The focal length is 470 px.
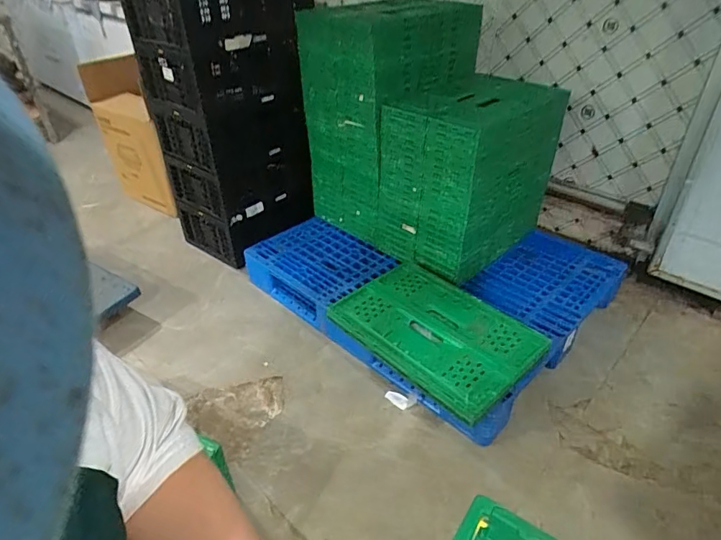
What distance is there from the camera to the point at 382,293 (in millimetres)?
1639

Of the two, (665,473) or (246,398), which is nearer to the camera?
(665,473)

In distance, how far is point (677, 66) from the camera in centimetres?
147.0

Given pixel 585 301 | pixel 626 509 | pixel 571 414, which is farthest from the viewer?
pixel 585 301

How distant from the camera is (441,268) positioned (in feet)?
5.613

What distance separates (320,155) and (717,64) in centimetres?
142.4

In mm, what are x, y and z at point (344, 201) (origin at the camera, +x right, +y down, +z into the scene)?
(-68, -295, 2031)

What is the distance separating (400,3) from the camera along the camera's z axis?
1492 millimetres

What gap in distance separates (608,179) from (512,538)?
1778 mm

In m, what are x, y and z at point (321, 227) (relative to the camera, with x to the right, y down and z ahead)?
(-0.170, -0.188, 2.074)

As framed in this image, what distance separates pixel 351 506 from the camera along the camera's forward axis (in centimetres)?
124.9

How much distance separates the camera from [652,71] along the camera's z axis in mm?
1518

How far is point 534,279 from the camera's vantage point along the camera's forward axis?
1.700 meters

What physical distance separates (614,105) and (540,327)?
0.821 meters

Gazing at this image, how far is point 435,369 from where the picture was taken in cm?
133.5

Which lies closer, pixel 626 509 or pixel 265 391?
pixel 626 509

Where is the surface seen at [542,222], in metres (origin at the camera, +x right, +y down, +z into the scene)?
(0.853, -0.221, 2.213)

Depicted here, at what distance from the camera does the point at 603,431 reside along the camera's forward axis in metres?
1.389

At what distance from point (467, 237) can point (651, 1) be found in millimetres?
889

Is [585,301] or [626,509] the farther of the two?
[585,301]

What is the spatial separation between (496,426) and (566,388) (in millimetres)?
321

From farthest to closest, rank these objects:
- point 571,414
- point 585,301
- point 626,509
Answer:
point 585,301 > point 571,414 > point 626,509

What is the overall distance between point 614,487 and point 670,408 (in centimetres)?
35.2
